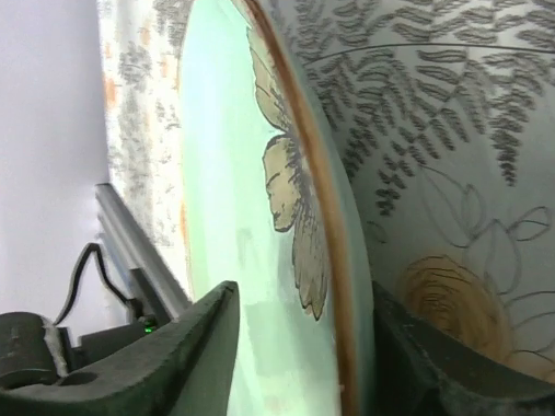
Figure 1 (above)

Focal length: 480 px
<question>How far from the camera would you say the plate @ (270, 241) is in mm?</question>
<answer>196 mm.</answer>
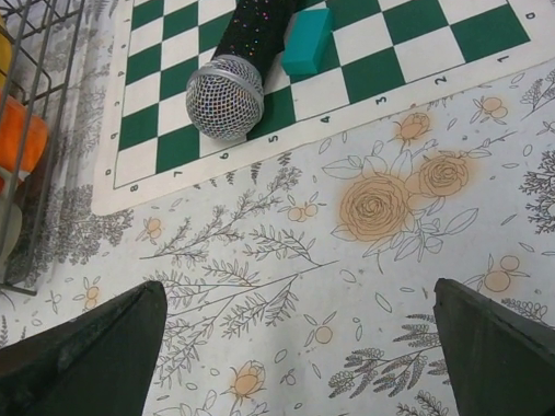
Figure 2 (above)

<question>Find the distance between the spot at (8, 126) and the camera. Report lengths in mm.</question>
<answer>362 mm.</answer>
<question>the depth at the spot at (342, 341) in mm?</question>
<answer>236 mm.</answer>
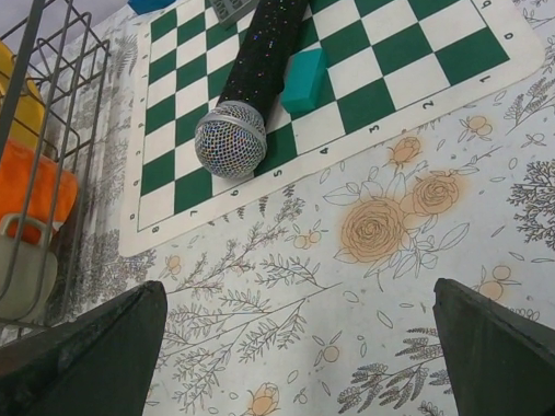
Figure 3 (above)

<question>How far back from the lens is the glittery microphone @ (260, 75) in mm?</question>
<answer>357 mm.</answer>
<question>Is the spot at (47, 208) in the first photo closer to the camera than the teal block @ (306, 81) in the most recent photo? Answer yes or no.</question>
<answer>No.</answer>
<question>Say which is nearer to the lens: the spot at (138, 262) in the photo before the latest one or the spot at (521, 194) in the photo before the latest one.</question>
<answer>The spot at (521, 194) in the photo before the latest one.</answer>
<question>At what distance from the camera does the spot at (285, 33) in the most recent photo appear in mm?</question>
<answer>382 mm.</answer>
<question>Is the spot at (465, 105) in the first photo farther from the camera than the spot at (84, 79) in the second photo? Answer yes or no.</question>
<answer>No.</answer>
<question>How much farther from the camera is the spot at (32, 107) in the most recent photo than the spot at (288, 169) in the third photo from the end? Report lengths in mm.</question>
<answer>365 mm.</answer>
